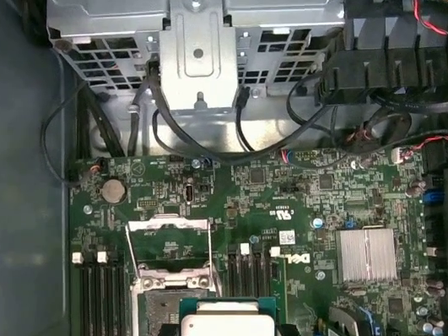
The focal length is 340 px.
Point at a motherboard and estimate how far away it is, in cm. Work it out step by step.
Position in the image: (331, 241)
Edge pixels: (71, 262), (432, 272)
Apparent span = √((432 - 71)² + (272 - 262)²) = 361 px
True span ≈ 29.7 cm
Depth = focal length × true span / apparent span = 340 × 29.7 / 361 = 28.0 cm
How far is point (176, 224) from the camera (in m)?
0.24
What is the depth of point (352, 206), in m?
0.28
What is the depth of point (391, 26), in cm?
21.1
